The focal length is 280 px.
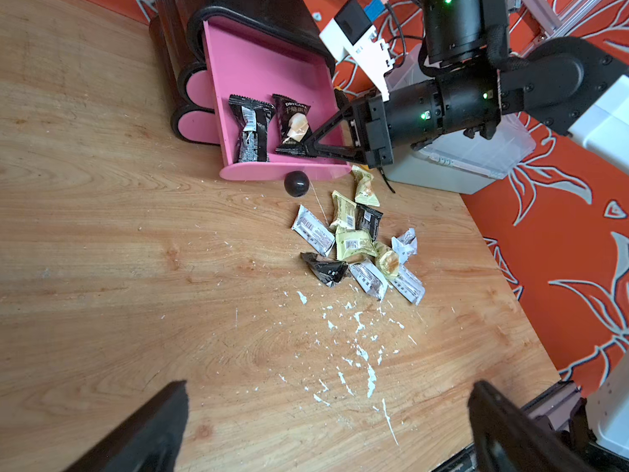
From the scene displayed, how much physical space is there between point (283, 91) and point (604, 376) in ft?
2.796

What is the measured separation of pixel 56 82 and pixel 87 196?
161 mm

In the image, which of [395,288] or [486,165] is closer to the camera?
[395,288]

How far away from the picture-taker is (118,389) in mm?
246

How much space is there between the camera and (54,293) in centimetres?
25.6

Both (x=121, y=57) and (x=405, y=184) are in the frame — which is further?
(x=405, y=184)

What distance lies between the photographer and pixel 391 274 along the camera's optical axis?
45.0cm

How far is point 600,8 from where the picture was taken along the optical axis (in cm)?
61.7

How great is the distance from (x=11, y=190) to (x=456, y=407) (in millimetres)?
596

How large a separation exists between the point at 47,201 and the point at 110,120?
0.131 m

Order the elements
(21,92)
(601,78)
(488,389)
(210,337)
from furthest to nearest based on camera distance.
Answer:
(21,92) → (210,337) → (601,78) → (488,389)

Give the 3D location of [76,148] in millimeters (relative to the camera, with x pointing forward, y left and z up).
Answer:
(327, 268, 92)

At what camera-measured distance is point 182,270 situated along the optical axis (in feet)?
1.049

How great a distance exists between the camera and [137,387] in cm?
25.2

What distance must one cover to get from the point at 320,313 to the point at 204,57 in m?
0.323

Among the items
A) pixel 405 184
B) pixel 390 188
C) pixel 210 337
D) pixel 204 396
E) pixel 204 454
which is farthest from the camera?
pixel 405 184

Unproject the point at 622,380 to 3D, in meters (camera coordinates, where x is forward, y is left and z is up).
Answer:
(0.326, -0.373, -0.164)

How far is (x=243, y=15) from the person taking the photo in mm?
306

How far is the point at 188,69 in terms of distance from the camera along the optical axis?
13.05 inches

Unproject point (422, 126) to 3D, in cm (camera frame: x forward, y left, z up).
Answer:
(27.9, -10.9, 10.3)

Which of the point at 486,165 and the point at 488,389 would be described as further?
the point at 486,165

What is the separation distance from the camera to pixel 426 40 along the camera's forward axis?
269 mm

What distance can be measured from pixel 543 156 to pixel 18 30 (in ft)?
3.343
